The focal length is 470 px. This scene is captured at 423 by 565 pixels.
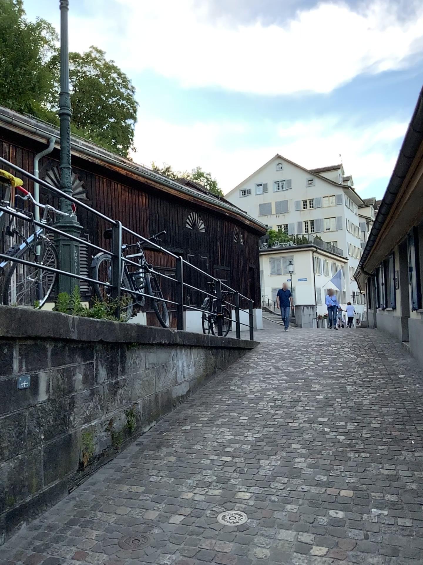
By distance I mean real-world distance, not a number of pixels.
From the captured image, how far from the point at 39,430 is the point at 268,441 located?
2.01m

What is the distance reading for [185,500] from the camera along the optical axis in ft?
10.1

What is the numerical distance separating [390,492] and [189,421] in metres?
2.22

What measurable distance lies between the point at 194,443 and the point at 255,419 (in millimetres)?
884

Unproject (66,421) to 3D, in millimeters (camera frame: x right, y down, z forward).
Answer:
(-1029, 1032, 3344)

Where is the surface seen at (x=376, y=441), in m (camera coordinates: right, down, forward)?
(1.43, 1.42, 4.03)

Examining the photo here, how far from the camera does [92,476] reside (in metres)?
3.51

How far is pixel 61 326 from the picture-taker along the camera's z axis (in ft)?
10.4

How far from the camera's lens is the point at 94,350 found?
148 inches

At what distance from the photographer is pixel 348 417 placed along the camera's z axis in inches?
186

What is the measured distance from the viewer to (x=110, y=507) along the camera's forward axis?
119 inches

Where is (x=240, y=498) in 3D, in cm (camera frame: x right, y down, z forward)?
(20, 146, 310)

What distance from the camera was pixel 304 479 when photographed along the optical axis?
3355 mm

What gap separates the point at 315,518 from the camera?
2818 millimetres

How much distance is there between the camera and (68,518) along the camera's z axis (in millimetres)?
2896
